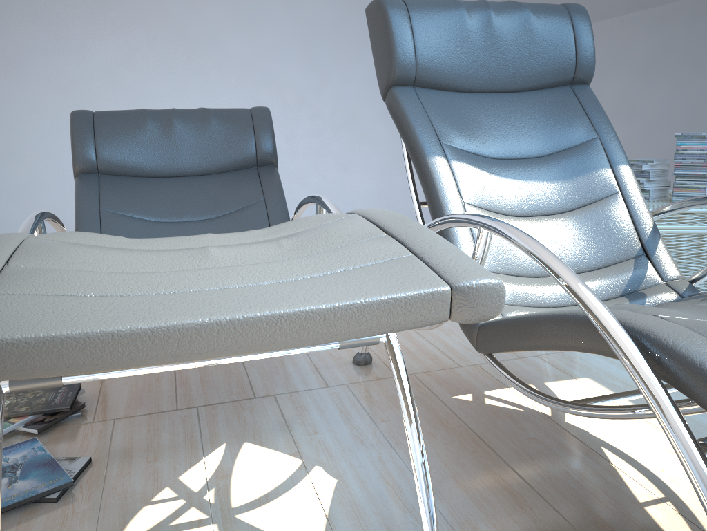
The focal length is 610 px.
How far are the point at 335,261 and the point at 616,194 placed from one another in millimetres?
1305

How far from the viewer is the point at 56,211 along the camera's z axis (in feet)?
12.6

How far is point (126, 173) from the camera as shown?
86.0 inches

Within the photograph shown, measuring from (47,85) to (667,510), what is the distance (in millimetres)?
3807

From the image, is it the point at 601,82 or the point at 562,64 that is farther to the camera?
the point at 601,82

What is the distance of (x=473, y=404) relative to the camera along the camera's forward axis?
1933 millimetres

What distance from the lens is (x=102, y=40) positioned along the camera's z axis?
3.73 metres

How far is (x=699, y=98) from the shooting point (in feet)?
11.1

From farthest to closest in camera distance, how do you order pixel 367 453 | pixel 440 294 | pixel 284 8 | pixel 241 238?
pixel 284 8 > pixel 367 453 > pixel 241 238 > pixel 440 294

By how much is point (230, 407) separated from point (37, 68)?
9.14 ft

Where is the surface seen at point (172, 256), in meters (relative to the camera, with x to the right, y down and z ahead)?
(-0.26, -0.01, 0.89)

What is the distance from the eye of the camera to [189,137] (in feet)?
7.44

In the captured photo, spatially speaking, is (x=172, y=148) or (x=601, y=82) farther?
(x=601, y=82)

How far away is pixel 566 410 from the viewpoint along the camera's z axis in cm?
118

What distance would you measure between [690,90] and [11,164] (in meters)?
3.99

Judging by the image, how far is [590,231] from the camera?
5.77 ft

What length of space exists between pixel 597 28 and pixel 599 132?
8.64 ft

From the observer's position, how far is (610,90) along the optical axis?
4032 mm

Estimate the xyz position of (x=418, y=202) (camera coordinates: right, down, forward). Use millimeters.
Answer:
(193, -185, 1813)

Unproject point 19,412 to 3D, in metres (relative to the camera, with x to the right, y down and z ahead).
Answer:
(-1.00, 0.44, 1.83)

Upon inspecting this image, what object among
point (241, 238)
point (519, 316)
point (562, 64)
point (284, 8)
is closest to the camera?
point (241, 238)

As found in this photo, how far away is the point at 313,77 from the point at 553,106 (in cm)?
248
